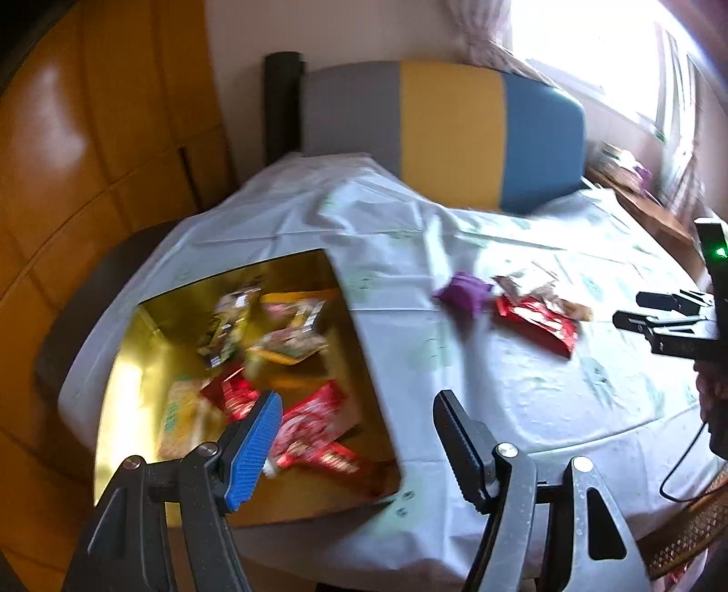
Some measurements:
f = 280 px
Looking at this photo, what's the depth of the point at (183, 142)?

81.6 centimetres

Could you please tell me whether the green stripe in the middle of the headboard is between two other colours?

Yes, but the middle stripe is yellow, not green.

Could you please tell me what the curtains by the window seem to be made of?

The curtains seem to be made of fabric.

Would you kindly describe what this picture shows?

An open gold-coloured box holding several wrapped packets sits on a bed with a pale sheet, with a few more packets lying beside it and black gripper fingers in the foreground.

